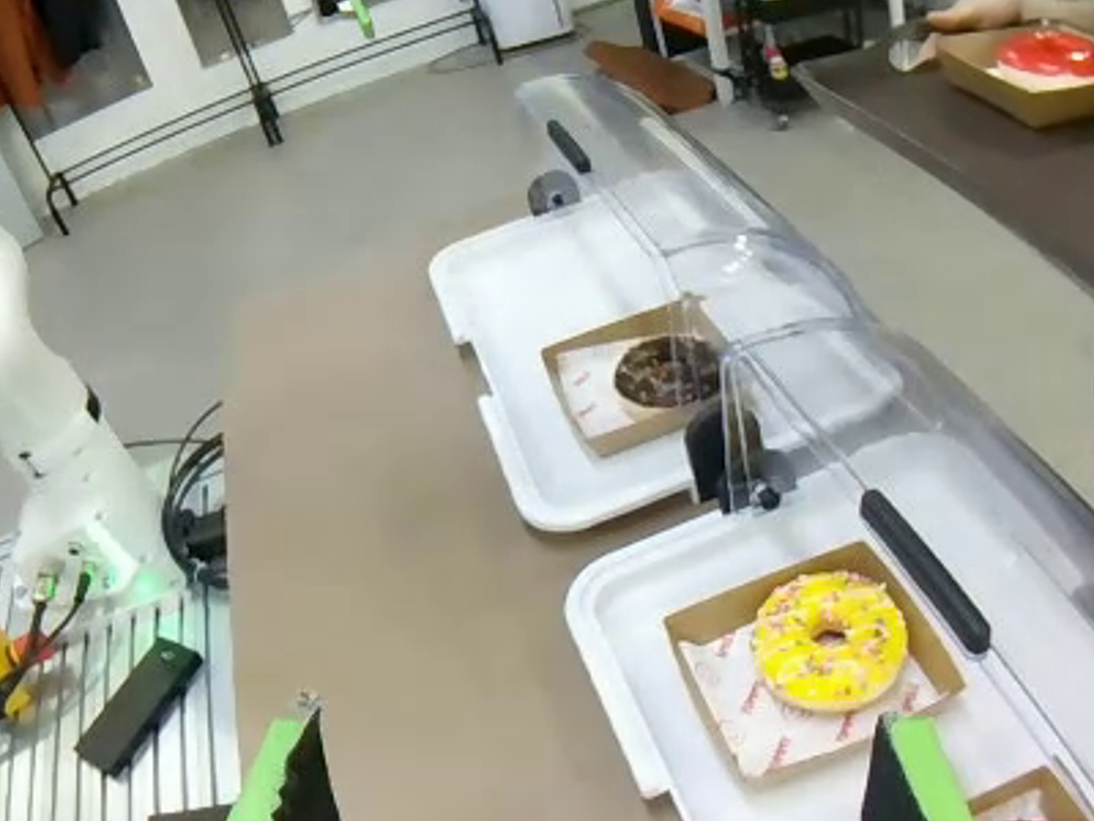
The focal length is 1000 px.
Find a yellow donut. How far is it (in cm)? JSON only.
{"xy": [816, 677], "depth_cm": 55.5}
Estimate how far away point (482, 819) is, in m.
0.576
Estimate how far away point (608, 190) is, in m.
0.719
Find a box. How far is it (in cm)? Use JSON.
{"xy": [769, 740], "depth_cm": 56.0}
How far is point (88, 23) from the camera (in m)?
3.645
